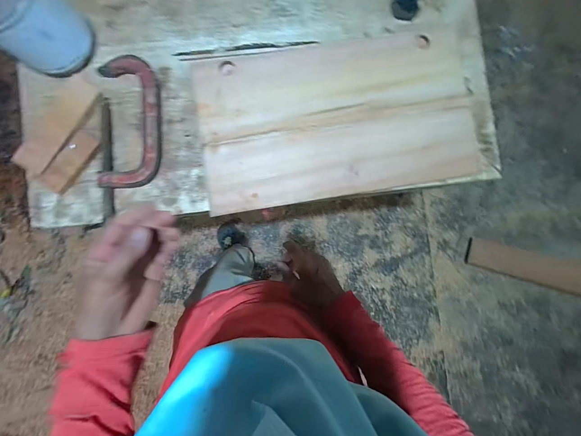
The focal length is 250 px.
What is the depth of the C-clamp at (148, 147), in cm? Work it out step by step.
Endpoints: (114, 57), (113, 214)
Real span ≈ 34.2 cm
Apparent span = √((114 - 113)² + (214 - 57)²) = 157 px
Depth = focal length × real span / apparent span = 250 × 34.2 / 157 = 54.5 cm
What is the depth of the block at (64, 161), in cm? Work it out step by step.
Endpoints: (94, 136), (48, 188)
Real span ≈ 15.0 cm
Apparent span = √((94 - 48)² + (188 - 136)²) = 69 px
Depth = focal length × real span / apparent span = 250 × 15.0 / 69 = 54.3 cm
